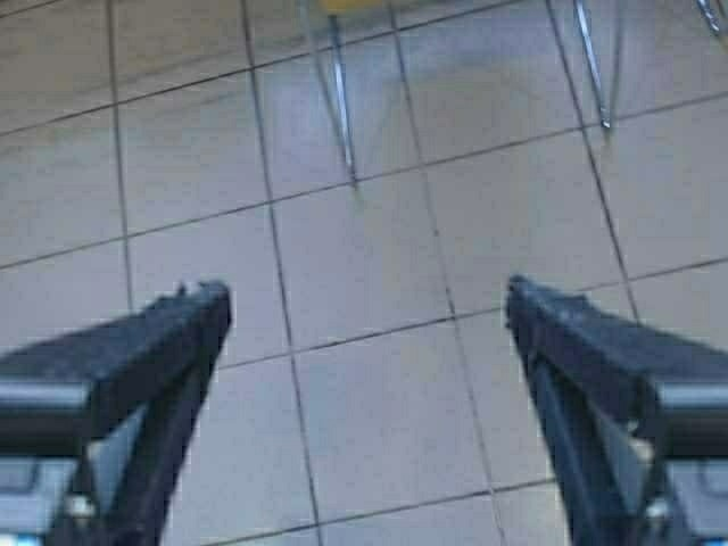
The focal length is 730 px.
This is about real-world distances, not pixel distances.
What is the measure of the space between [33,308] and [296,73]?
640 mm

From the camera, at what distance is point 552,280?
1.247m

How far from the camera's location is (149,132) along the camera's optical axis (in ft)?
4.537

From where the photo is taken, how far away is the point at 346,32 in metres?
1.398

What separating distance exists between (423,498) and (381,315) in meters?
0.308

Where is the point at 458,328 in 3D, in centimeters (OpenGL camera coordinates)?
(10.4, -12.2, -124.7)

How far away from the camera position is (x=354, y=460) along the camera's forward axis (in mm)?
1217

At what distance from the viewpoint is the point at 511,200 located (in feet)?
4.228

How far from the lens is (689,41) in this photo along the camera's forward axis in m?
1.272

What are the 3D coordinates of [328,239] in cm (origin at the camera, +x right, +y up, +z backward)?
(-12.2, 2.9, -130.6)

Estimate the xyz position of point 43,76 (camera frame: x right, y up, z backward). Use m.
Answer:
(-0.687, 0.349, -1.430)

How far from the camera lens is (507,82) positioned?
133.9 cm

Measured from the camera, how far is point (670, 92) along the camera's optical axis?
49.46 inches

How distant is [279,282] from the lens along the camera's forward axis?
1.298 metres

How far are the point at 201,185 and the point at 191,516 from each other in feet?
1.894

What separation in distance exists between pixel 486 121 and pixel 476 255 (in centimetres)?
24.9

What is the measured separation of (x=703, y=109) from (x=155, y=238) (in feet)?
3.223

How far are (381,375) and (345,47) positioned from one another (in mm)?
619
